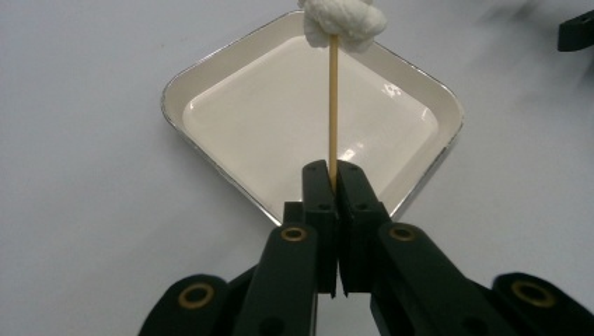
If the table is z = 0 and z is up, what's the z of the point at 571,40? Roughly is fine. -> about 4 cm
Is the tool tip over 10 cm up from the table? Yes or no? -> no
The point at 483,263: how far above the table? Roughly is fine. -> about 0 cm
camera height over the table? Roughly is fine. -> about 16 cm
